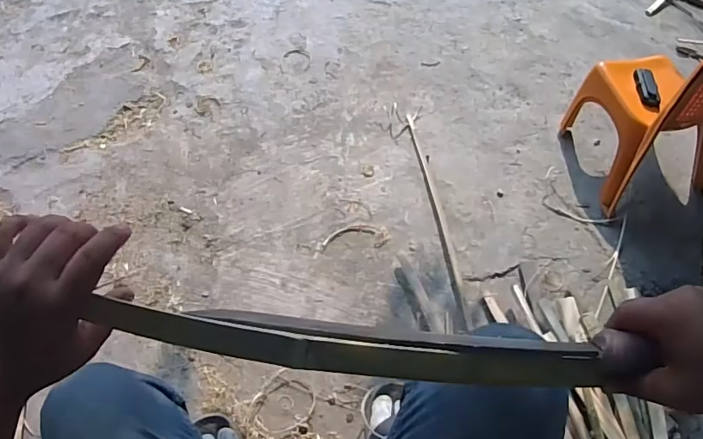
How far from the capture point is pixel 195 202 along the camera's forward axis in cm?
104.4

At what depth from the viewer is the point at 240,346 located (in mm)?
325

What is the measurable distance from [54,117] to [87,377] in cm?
92.1

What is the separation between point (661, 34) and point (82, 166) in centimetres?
177.7

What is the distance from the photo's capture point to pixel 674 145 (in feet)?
3.883

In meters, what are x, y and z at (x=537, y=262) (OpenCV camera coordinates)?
(0.375, 0.087, 1.021)

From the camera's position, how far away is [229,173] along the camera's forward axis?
3.603 feet

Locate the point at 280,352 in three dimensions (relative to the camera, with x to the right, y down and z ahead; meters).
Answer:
(-0.044, 0.085, 0.327)

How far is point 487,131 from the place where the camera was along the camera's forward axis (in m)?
1.204

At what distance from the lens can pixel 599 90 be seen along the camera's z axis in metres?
1.060

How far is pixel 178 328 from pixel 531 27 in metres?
1.440

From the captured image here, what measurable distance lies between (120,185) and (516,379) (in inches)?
36.91

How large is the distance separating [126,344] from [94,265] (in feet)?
2.083

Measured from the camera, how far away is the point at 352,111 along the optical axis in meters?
1.209

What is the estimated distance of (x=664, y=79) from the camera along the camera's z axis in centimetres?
101.1

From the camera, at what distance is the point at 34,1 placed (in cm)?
144.0

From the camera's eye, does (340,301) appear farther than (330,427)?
Yes

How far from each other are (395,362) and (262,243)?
70.4 centimetres

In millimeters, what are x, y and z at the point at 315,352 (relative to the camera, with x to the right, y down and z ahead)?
(-22, 84, 327)
